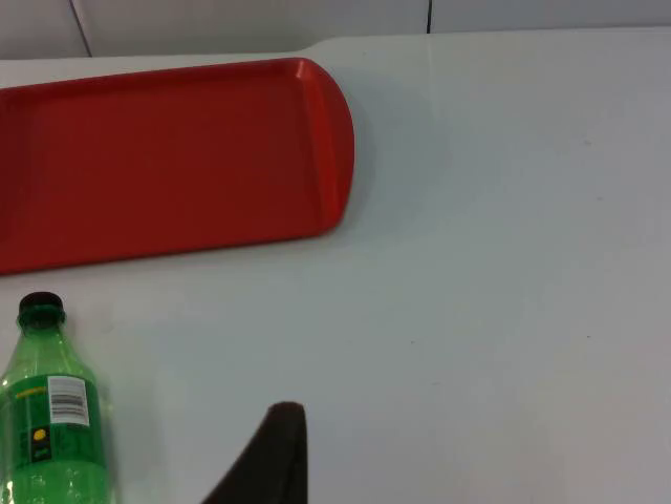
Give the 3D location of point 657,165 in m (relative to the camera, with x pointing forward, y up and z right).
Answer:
(0.568, 0.092, 0.285)

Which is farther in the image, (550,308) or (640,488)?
(550,308)

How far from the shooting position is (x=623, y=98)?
633mm

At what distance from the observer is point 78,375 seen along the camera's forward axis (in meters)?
0.403

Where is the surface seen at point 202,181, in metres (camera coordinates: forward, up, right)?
(0.579, 0.081, -0.119)

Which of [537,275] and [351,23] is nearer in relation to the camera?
[537,275]

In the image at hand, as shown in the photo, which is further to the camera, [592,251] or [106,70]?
[106,70]

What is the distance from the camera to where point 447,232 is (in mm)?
528

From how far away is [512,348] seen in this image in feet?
1.485

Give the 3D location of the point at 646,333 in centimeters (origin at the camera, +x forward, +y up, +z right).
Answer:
(45.6, -4.5, 22.0)

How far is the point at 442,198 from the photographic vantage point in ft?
1.820

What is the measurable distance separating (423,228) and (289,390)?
0.183 meters

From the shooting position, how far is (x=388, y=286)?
494 mm

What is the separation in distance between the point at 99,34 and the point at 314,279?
1.452 ft

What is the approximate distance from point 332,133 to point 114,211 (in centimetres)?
20.5

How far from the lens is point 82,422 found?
37.9 cm

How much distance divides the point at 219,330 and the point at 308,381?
3.21 inches

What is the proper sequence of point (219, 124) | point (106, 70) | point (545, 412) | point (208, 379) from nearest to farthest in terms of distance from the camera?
point (545, 412) < point (208, 379) < point (219, 124) < point (106, 70)

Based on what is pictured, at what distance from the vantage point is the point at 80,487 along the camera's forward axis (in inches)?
13.96

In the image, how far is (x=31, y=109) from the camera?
65.9cm

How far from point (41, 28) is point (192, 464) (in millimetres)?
567

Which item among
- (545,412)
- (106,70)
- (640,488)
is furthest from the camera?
(106,70)

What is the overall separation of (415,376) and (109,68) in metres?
0.502
